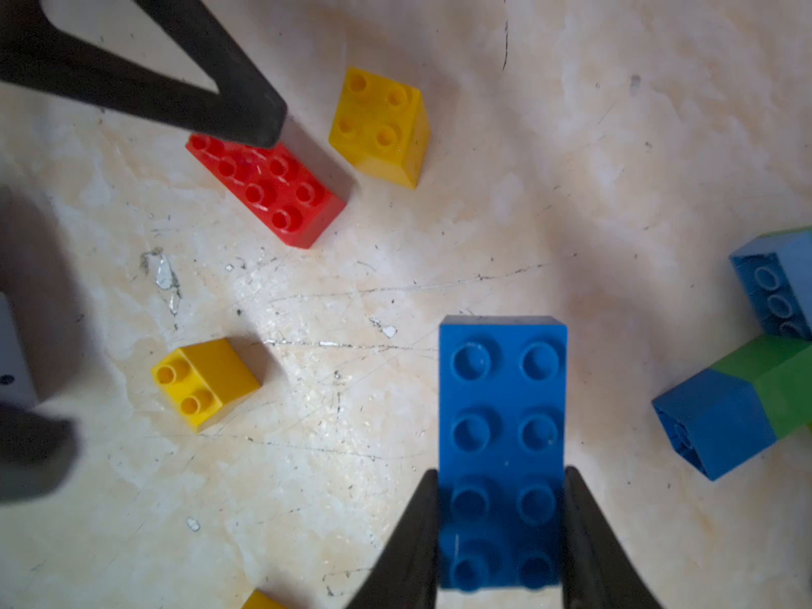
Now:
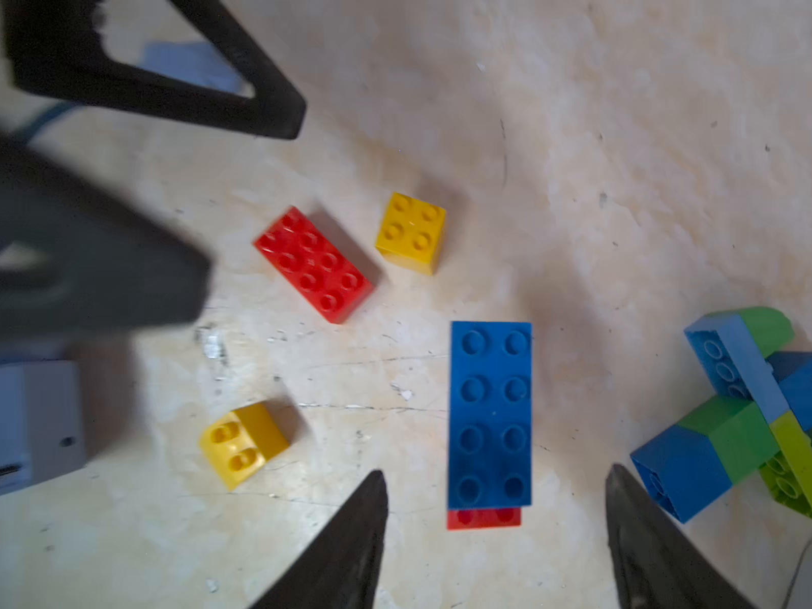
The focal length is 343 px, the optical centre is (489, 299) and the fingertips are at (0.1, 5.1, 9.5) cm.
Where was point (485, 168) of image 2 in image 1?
[479, 41]
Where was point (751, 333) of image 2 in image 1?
out of view
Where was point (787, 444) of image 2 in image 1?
out of view
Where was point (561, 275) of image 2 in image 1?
[577, 187]
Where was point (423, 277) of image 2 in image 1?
[403, 190]
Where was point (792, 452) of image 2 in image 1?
out of view
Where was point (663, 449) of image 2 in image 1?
[693, 397]
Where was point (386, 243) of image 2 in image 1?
[343, 137]
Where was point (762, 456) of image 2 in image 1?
out of view
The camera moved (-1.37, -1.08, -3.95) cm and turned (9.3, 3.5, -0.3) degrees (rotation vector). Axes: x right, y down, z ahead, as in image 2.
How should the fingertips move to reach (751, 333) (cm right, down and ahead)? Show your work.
Match in image 1: out of view, so can't triangulate
Depth ≈ 21.7 cm
Right of the camera ≈ 16.6 cm
Down from the camera ≈ 2.0 cm
Offset = (right, down, depth) − fingertips = (16.6, 2.0, 21.7) − (0.1, 5.1, 9.5) = (16.5, -3.1, 12.2) cm
If I closed now, would that point be between the fingertips? no
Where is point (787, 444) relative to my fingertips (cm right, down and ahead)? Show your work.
Match in image 1: out of view, so can't triangulate
Depth ≈ 21.0 cm
Right of the camera ≈ 18.3 cm
Down from the camera ≈ 8.3 cm
Offset = (right, down, depth) − fingertips = (18.3, 8.3, 21.0) − (0.1, 5.1, 9.5) = (18.2, 3.2, 11.5) cm
If I closed now, would that point be between the fingertips? no
